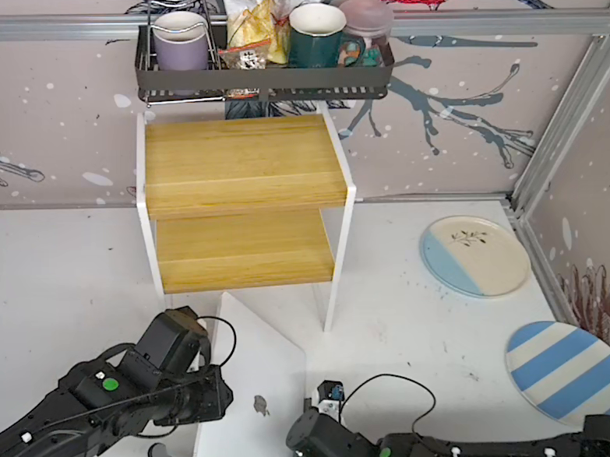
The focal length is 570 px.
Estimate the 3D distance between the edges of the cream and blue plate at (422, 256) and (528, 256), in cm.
22.5
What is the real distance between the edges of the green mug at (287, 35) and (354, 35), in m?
0.102
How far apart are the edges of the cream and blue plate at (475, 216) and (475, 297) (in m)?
0.204
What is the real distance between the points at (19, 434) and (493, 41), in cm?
100.1
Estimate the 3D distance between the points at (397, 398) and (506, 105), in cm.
66.5
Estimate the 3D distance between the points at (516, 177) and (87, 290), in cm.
95.5
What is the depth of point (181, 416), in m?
0.683
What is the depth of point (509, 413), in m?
0.960
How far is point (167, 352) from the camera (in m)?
0.601
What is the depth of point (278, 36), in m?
0.874
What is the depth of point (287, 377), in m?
0.938
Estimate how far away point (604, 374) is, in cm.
96.4
